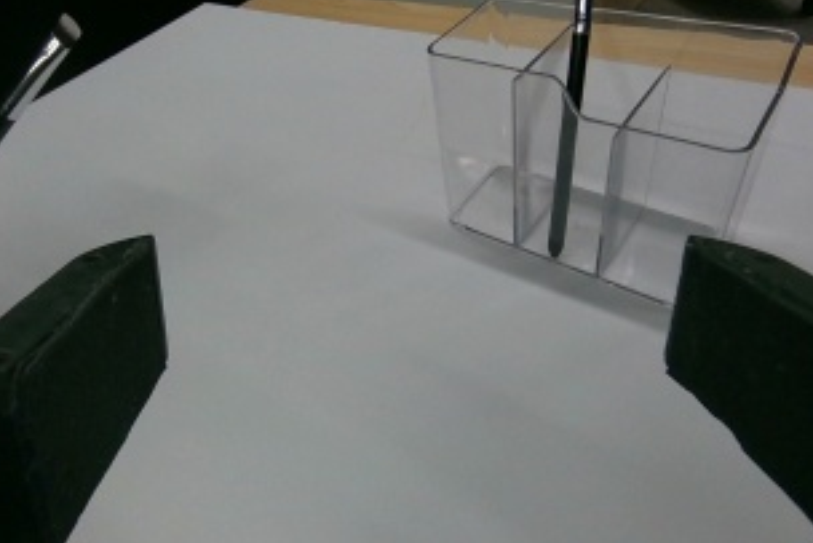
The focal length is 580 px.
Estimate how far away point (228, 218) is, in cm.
35.5
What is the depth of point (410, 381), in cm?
24.6
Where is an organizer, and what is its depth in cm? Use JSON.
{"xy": [688, 76], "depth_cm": 24.1}
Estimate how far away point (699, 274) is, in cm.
9.0
